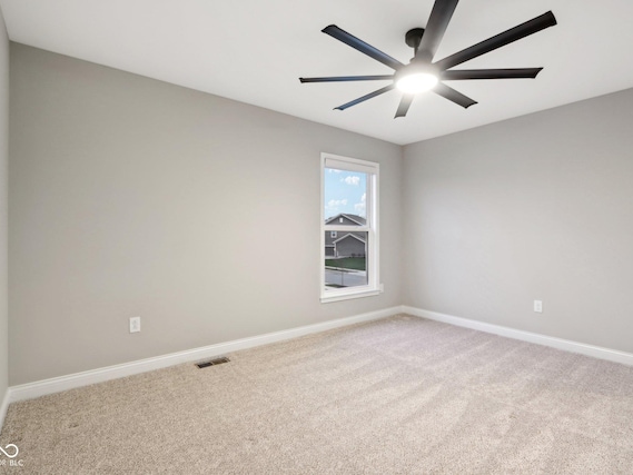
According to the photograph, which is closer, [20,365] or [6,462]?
[6,462]

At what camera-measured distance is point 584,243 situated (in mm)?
3026

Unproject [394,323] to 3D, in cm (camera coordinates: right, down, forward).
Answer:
(100, 109, 412)

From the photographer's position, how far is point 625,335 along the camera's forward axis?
279cm

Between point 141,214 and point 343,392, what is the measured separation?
2.11 metres

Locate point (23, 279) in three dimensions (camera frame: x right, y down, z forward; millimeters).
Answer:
(-1974, 285, 2275)

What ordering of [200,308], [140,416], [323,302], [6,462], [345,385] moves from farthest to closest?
[323,302] > [200,308] > [345,385] > [140,416] > [6,462]

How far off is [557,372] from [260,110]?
3610 millimetres

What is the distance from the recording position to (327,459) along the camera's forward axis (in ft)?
5.36

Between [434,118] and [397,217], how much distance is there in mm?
1509

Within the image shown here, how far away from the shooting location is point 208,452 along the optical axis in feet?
5.62

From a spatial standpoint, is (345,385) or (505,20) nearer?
(505,20)

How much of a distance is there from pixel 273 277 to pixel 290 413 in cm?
157

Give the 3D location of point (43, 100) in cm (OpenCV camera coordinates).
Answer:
(-190, -96, 235)

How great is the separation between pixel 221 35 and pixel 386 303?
3625 millimetres

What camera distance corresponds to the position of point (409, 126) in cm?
388

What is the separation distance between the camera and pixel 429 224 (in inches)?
173

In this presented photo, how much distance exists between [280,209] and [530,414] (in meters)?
2.70

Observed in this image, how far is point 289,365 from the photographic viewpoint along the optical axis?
2819 mm

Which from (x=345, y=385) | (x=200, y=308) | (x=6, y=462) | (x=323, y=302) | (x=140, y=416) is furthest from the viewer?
(x=323, y=302)

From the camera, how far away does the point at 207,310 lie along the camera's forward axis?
303 centimetres

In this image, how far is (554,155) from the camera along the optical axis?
3.22 m

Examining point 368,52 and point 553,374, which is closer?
point 368,52
